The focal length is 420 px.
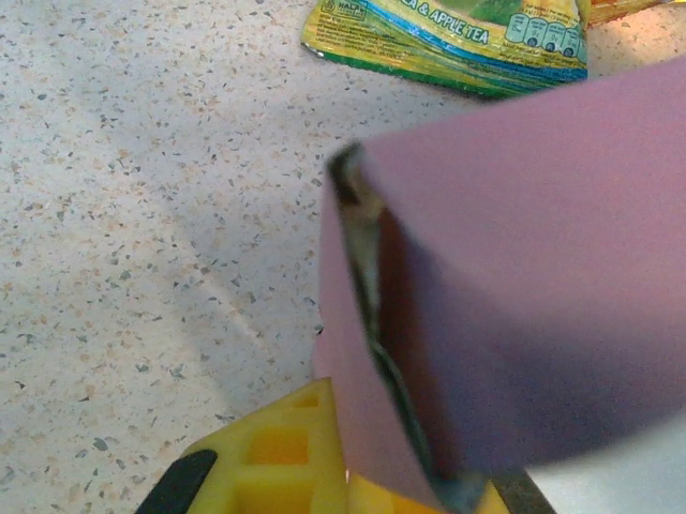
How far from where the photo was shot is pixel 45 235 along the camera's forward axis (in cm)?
15.7

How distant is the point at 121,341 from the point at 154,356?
13 mm

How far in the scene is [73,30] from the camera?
18.8 centimetres

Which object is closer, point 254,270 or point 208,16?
point 254,270

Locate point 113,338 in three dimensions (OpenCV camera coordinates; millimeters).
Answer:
(-82, 29, 148)

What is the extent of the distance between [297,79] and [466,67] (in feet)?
0.262

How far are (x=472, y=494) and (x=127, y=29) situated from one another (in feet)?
0.745

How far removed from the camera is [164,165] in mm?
172

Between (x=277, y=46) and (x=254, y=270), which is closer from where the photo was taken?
(x=254, y=270)

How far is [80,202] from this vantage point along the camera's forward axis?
0.162 metres

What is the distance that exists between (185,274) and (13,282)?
0.060m

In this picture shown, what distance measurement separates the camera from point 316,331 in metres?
0.158

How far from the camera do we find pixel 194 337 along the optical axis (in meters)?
0.152

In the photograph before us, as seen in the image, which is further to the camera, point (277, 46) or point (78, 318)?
point (277, 46)

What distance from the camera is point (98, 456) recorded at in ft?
0.444

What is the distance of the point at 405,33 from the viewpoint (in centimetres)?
19.3

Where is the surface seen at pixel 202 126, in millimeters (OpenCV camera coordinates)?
(-61, -56, 181)

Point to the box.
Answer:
[515,268]
